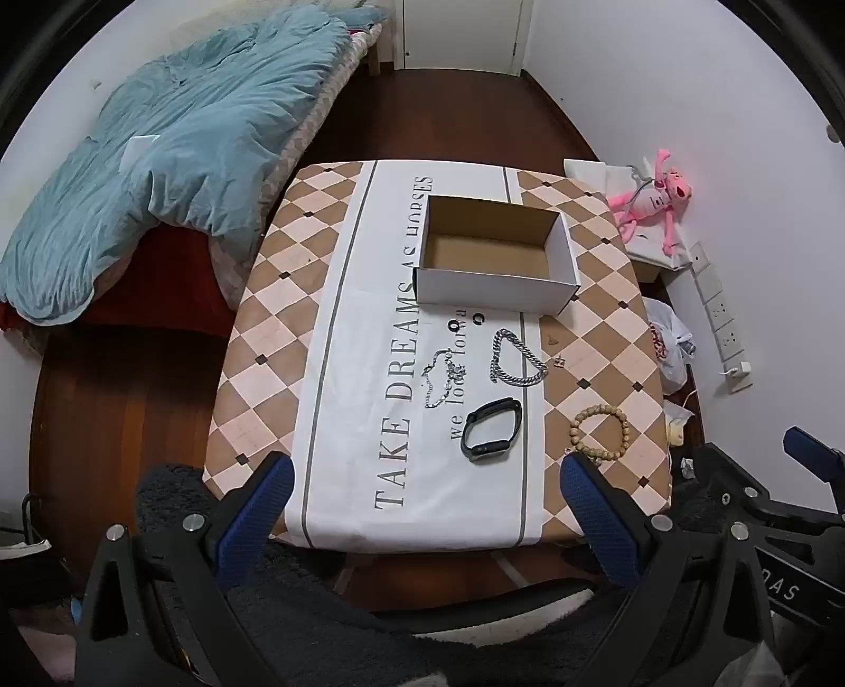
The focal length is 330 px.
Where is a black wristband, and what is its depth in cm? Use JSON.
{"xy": [488, 449], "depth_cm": 30.6}
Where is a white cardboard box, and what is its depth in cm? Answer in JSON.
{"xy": [485, 253], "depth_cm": 41.6}
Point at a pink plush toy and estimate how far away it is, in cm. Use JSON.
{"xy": [667, 192], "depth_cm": 66.8}
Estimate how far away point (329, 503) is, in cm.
30.1
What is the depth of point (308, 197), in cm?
46.2
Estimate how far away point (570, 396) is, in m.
0.35
